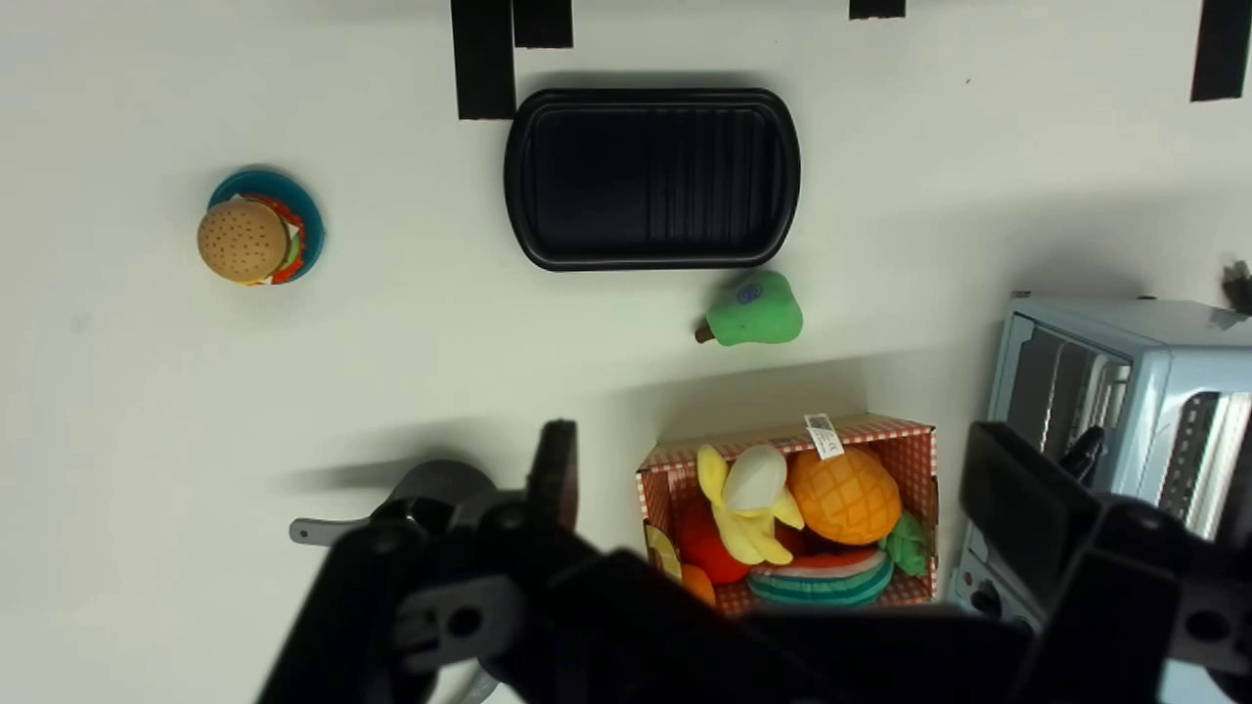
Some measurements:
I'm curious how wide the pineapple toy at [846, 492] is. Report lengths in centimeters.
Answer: 9.0 centimeters.
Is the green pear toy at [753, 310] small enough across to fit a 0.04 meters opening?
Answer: No.
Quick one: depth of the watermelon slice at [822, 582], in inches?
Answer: 25.5 inches.
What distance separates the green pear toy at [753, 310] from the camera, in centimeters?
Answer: 63.6 centimeters.
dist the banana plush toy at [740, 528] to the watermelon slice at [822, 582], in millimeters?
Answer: 102 millimeters.
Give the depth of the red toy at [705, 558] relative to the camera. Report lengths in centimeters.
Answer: 66.6 centimeters.
